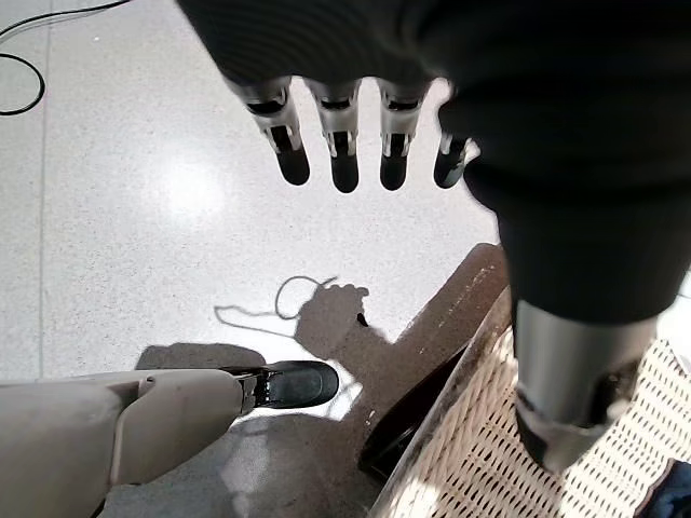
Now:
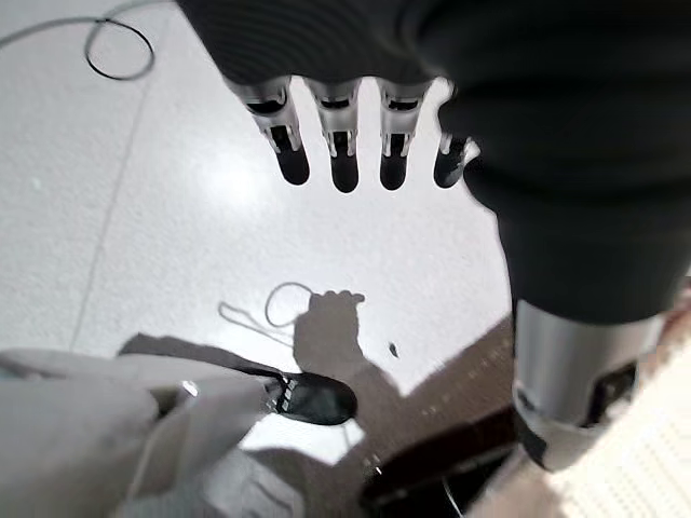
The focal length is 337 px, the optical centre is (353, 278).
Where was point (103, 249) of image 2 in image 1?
[44, 291]
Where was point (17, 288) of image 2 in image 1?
out of view
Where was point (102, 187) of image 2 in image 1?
[25, 229]
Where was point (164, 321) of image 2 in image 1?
[127, 346]
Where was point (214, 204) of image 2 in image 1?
[146, 218]
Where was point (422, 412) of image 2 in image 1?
[402, 367]
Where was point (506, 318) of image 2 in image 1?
[462, 260]
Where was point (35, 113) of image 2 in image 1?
out of view
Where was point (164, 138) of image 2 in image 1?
[76, 163]
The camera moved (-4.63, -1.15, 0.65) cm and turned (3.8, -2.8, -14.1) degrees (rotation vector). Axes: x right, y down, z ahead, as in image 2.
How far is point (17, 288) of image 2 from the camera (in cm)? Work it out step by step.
In image 1: out of view, so can't triangulate
Estimated depth ≈ 48.7 cm
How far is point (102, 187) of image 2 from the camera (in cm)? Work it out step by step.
In image 1: (25, 229)
Lens distortion: small
Corrected for the turn = (25, 229) rotated by (-3.8, 2.8, 14.1) degrees = (77, 181)
Disparity in x = 77 − 102 = -25 px
Pixels from centre = 77 − 353 = -276 px
Depth = (focal length × move right − pixels from centre × move ahead) ÷ disparity = (337 × (-4.63) − (-276) × 0.65) ÷ (-25) = (-1560.31 − (-179.4)) ÷ (-25) = -1380.91 ÷ (-25) = 55.2 cm
